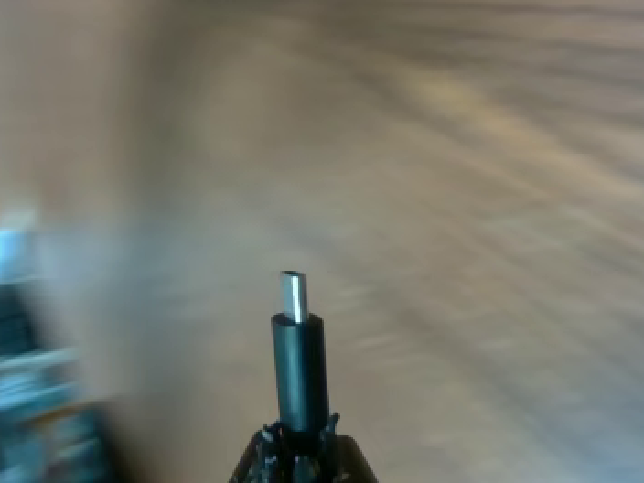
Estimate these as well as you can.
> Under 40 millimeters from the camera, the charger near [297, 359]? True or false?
false
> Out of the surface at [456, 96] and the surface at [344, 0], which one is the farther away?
Of the surface at [456, 96] and the surface at [344, 0], the more distant from the viewpoint is the surface at [344, 0].
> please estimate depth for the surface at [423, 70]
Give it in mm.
The distance between the camera and the surface at [423, 70] comes out to 195 millimeters.
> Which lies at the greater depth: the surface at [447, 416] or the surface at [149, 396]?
Measured from the camera, the farther of the surface at [447, 416] and the surface at [149, 396] is the surface at [149, 396].
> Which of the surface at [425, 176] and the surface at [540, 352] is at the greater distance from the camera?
Comparing the surface at [425, 176] with the surface at [540, 352], the object at greater depth is the surface at [425, 176].
